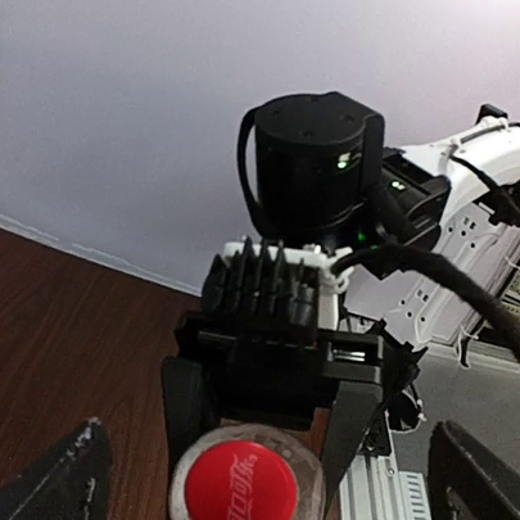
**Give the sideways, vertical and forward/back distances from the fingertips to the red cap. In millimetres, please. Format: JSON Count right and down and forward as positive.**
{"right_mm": -7, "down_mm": 13, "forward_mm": -1}

